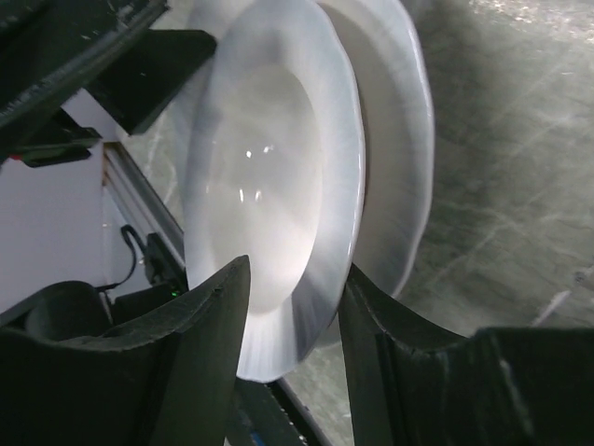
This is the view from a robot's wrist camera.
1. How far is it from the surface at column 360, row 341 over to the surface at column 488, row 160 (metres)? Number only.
0.103
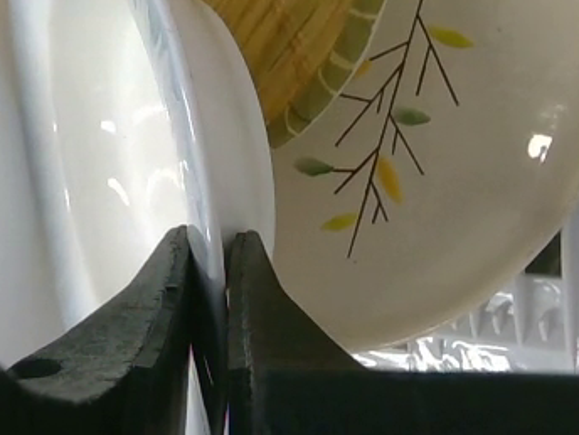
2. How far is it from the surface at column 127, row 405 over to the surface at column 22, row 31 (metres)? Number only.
0.201
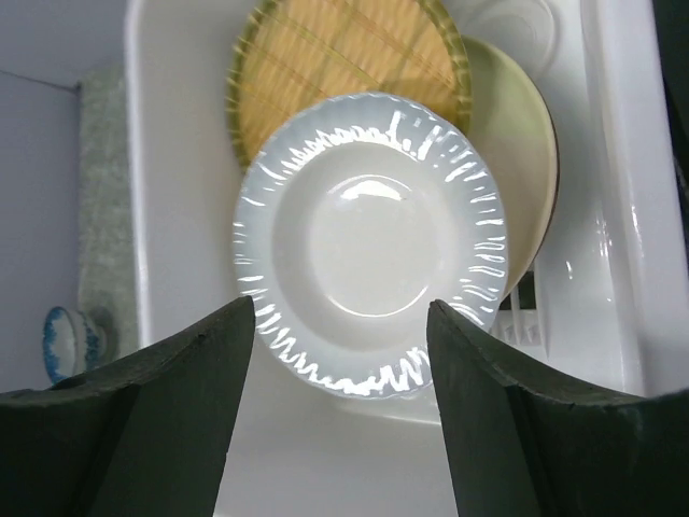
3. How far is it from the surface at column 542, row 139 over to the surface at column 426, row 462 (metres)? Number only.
0.207
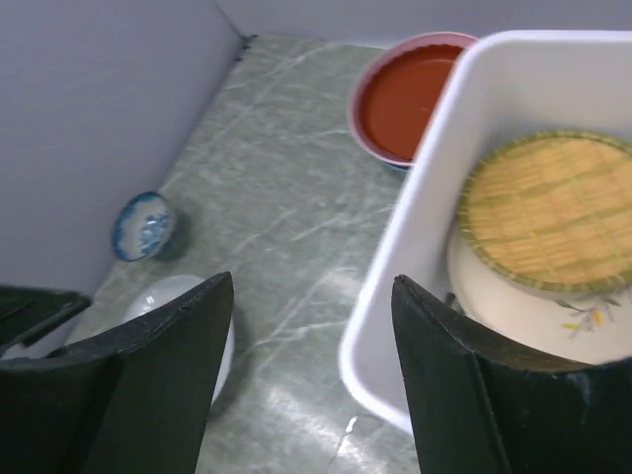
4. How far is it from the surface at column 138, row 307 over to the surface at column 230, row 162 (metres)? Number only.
0.275
